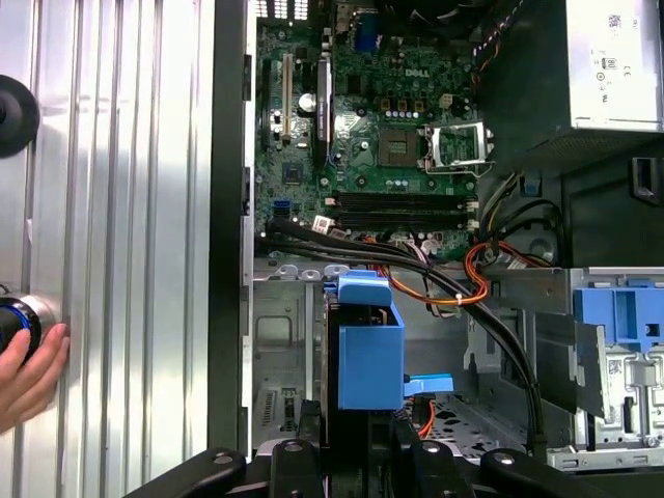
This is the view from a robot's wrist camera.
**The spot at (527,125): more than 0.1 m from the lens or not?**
Yes

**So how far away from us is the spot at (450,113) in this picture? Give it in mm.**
440 mm

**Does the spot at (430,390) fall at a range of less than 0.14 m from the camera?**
No

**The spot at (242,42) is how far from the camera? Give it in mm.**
265 mm

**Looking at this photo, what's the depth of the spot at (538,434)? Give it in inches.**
11.1 in

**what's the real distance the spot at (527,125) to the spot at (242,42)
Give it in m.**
0.249 m

